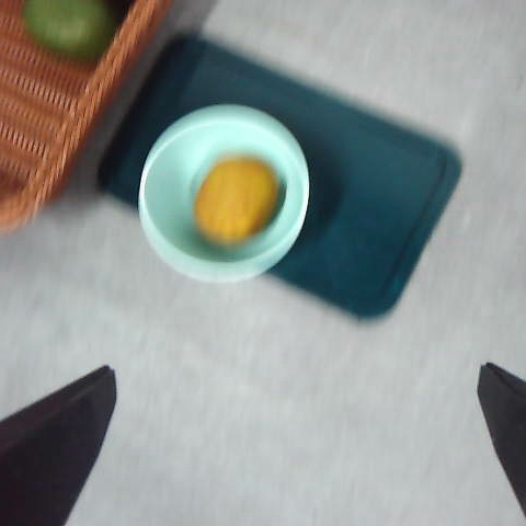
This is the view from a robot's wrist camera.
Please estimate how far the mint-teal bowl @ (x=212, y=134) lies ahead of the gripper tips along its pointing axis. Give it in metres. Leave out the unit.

0.268

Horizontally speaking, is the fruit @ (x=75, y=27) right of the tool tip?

No.

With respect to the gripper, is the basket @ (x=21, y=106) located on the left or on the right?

left

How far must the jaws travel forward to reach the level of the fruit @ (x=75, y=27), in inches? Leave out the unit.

11.9

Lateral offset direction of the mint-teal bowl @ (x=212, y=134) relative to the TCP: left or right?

left

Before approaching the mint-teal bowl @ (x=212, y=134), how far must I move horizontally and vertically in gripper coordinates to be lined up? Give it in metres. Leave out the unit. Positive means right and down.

-0.063, -0.028

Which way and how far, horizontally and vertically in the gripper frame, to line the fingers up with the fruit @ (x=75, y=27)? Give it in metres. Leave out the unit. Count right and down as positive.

-0.165, -0.101

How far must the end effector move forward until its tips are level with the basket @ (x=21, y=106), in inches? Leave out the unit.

12.9

